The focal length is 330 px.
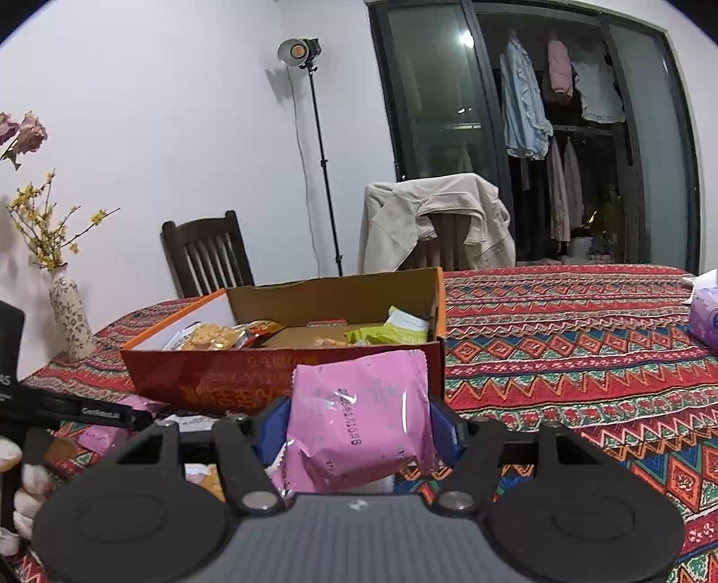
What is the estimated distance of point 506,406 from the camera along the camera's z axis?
24.2 cm

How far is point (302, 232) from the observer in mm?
1794

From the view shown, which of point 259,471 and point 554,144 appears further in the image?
point 554,144

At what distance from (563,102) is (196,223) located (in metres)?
2.806

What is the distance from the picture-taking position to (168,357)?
0.269 metres

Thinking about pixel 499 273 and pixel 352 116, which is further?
pixel 352 116

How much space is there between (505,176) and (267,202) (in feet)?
4.472

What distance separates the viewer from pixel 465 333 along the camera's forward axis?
0.384 m

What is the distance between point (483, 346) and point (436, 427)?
0.856ft

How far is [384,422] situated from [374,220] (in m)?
1.136

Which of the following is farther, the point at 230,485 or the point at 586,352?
the point at 586,352

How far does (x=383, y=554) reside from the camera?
4.3cm

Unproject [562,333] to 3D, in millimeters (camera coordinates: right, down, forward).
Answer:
(235, 11, 337)

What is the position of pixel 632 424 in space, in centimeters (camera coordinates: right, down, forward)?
(20.4, 7.5, 17.9)

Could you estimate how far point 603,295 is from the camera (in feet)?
1.400

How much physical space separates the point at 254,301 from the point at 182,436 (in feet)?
1.410

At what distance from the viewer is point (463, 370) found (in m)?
0.304

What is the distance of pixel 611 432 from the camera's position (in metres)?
0.180

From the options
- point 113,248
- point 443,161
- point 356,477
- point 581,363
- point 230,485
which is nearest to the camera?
point 230,485

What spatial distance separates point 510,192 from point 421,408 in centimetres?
201.1

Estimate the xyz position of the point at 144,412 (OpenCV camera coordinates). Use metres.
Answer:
(-0.179, 0.073, 0.228)

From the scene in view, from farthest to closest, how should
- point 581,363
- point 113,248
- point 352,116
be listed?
point 352,116, point 113,248, point 581,363

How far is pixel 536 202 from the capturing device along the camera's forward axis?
108.50 inches
